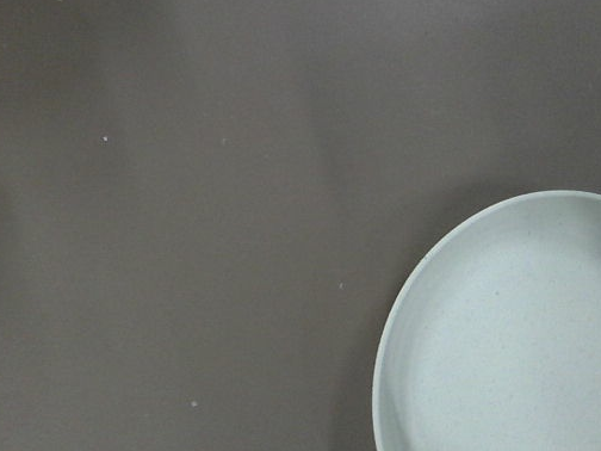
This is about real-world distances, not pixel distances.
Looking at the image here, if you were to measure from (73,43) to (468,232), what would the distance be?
21.9cm

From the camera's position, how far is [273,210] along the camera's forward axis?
0.910 feet

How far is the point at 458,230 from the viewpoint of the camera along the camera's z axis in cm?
28.3

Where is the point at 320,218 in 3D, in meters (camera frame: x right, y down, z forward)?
(0.010, -0.003, 0.280)

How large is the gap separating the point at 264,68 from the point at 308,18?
3.6cm

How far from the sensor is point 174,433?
0.862 feet

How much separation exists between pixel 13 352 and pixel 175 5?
0.19 metres

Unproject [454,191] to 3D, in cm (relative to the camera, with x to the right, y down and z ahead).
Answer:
(8.1, -1.8, 29.2)

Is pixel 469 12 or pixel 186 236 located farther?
pixel 469 12

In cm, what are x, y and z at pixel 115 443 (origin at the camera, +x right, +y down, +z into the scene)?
(-8.6, 10.1, 25.9)

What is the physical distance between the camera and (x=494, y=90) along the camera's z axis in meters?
0.30

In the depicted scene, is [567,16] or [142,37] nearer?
[142,37]

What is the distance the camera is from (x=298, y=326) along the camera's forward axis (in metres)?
0.28

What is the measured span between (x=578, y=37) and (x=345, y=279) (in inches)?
7.47

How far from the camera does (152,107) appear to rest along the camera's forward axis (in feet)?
0.89

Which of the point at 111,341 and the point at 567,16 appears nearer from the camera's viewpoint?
the point at 111,341

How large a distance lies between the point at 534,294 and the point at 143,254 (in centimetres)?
20.0

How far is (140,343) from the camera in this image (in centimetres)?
26.4

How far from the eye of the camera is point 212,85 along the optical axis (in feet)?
0.91

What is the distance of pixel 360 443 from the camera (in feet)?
0.90

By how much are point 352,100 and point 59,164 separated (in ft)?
0.49
